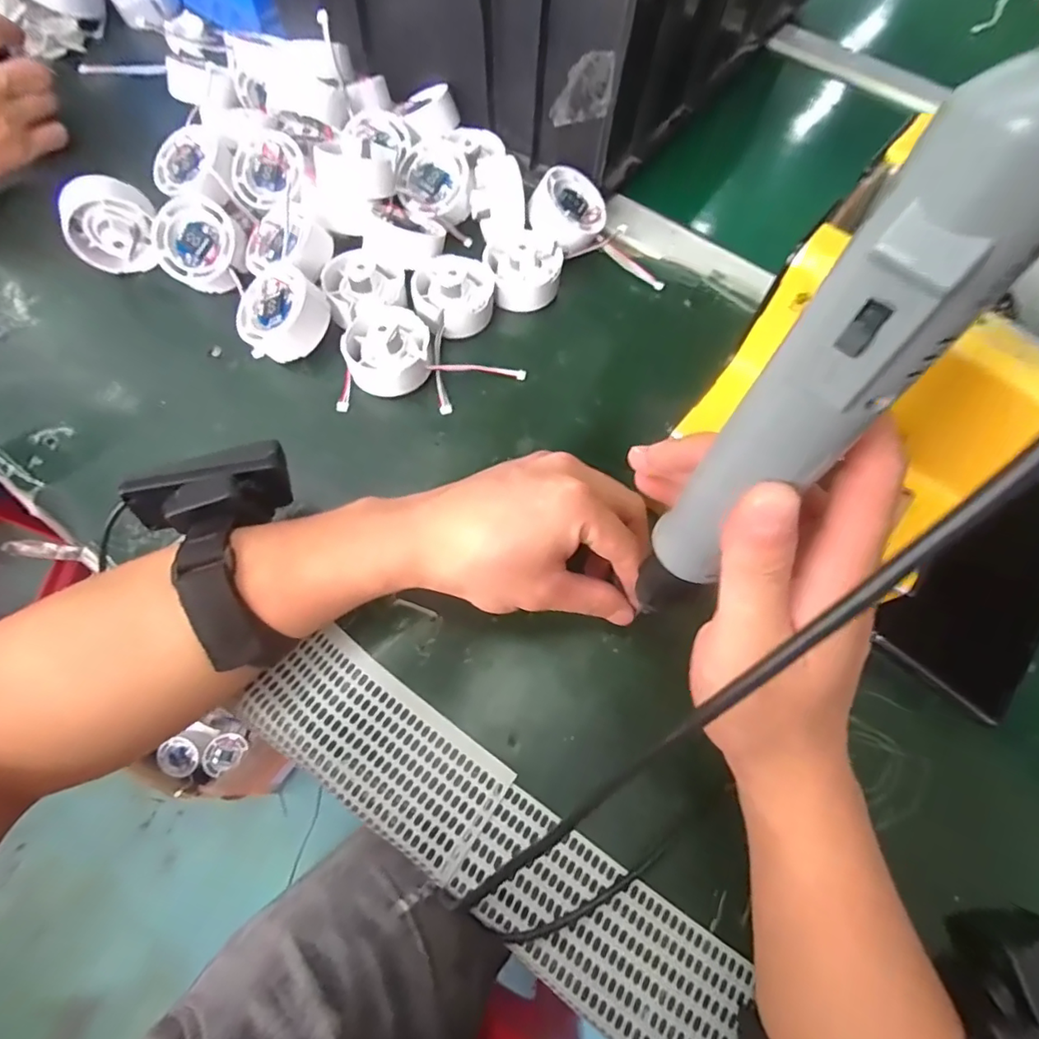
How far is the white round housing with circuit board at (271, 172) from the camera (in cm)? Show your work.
Edges: (262, 128), (262, 215)
Physical span ≈ 6.4 cm
Span in the image = 215 - 128 = 87 px
Focal length ≈ 550 px
Depth = focal length × physical span / span in the image = 550 × 6.4 / 87 = 40.5 cm
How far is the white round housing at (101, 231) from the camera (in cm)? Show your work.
Edges: (108, 176), (108, 273)
Physical span ≈ 6.6 cm
Span in the image = 273 - 176 = 97 px
Depth = focal length × physical span / span in the image = 550 × 6.6 / 97 = 37.4 cm
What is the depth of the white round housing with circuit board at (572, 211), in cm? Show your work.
Edges: (534, 190), (599, 241)
Physical span ≈ 6.2 cm
Span in the image = √((599 - 534)² + (241 - 190)²) = 83 px
Depth = focal length × physical span / span in the image = 550 × 6.2 / 83 = 41.1 cm
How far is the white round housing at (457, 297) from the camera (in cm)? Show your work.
Edges: (452, 254), (452, 340)
Physical span ≈ 5.9 cm
Span in the image = 340 - 254 = 86 px
Depth = focal length × physical span / span in the image = 550 × 5.9 / 86 = 37.7 cm
